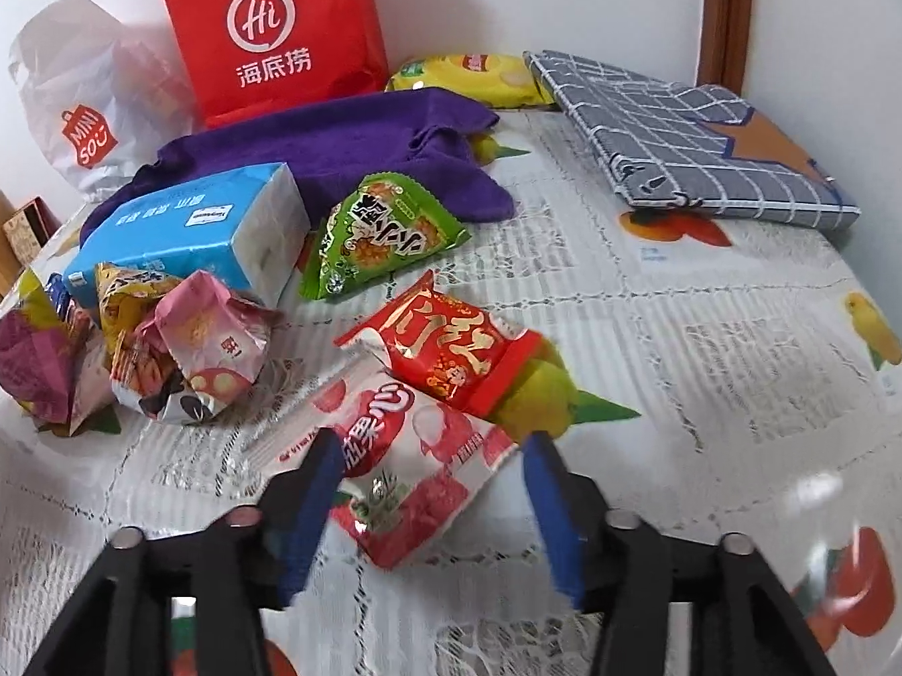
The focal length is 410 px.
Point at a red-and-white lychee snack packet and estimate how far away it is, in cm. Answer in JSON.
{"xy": [419, 459], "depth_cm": 13.3}
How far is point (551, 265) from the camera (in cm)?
21.3
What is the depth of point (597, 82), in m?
0.396
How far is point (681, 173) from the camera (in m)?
0.226
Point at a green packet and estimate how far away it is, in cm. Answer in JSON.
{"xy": [393, 223], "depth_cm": 20.2}
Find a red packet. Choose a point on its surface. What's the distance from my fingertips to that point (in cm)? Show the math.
Where the fingertips would meet: pixel (436, 447), depth ≈ 12.9 cm
Red packet: pixel (441, 344), depth ≈ 16.2 cm
Ahead = object depth − fingertip depth = 16.2 − 12.9 = 3.3 cm
Right of the fingertips ≈ 0.2 cm
Down from the fingertips ≈ -3.2 cm
Distance = √(ahead² + right² + down²) = √(3.3² + 0.2² + (-3.2)²) = 4.6 cm
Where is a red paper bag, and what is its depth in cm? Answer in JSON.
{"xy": [270, 9], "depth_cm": 31.1}
